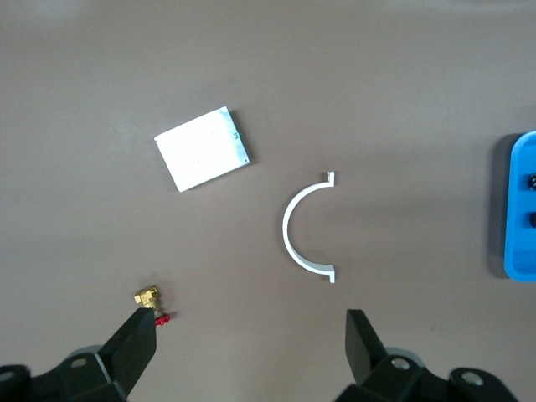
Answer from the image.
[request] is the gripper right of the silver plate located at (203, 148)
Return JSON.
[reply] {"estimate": true}
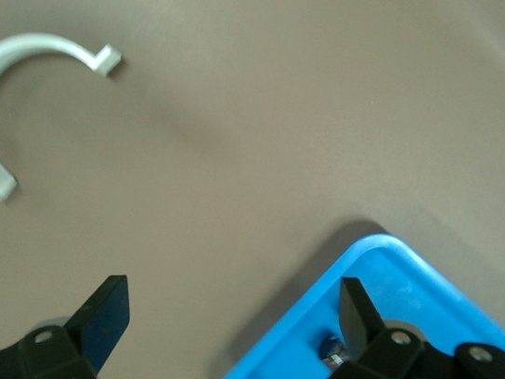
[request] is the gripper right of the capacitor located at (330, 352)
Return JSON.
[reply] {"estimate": false}
